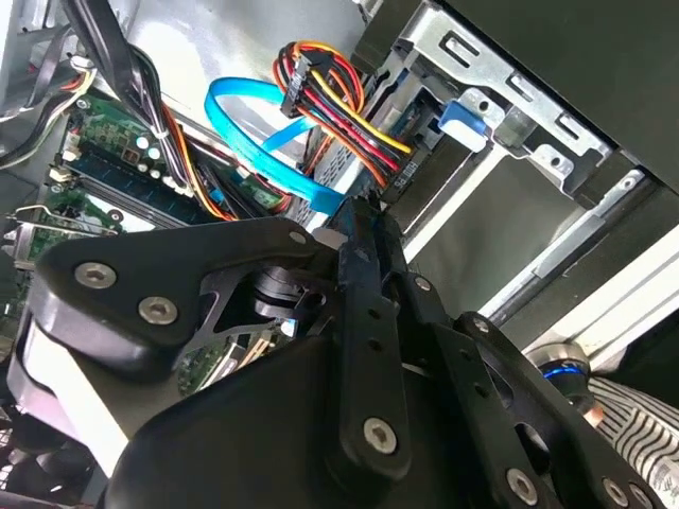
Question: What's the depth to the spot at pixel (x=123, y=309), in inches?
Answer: It's roughly 2.7 in from the lens.

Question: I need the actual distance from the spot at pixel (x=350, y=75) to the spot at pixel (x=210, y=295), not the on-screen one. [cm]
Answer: About 13.4 cm, straight-line.

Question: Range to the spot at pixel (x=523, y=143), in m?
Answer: Somewhere near 0.152 m.

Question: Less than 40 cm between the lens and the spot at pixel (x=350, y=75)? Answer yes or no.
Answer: Yes.

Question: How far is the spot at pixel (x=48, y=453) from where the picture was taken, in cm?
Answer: It's about 30.4 cm away.

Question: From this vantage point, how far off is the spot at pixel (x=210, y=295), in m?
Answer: Somewhere near 0.091 m.

